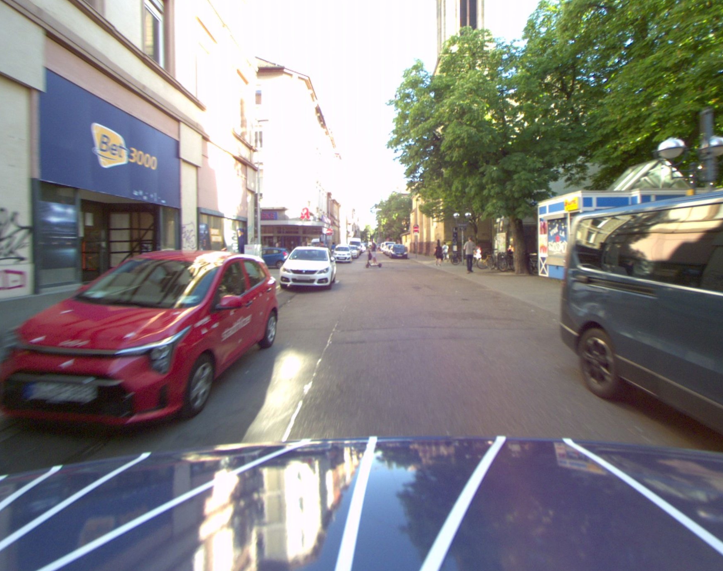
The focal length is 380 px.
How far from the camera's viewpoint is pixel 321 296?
12.5m

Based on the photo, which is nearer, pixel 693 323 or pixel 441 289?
pixel 693 323

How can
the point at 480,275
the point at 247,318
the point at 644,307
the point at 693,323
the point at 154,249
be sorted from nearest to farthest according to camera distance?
the point at 693,323, the point at 644,307, the point at 247,318, the point at 154,249, the point at 480,275

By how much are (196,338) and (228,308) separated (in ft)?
3.19

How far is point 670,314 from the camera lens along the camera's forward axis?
2.79 metres

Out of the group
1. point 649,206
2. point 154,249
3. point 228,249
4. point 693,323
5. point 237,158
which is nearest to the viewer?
point 693,323

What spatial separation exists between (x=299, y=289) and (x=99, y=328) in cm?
1072

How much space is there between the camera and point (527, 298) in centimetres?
1134

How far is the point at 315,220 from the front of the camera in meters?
33.7

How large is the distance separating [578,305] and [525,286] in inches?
394

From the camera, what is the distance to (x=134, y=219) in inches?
377

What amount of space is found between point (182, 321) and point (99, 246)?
9.14m

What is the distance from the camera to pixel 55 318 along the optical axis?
3717 millimetres

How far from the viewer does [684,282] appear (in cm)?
287

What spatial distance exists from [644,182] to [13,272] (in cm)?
1819

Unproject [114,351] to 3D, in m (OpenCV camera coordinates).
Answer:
(-2.01, 0.52, 3.24)

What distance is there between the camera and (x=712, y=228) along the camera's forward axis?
8.32 ft

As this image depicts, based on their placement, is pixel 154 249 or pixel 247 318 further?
pixel 154 249

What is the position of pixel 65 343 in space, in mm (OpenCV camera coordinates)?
(-2444, 464, 3290)

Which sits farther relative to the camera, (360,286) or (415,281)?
(415,281)

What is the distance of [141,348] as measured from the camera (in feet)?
10.9

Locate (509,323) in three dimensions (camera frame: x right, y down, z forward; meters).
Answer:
(3.11, 0.76, 7.89)

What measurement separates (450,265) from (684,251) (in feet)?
80.9
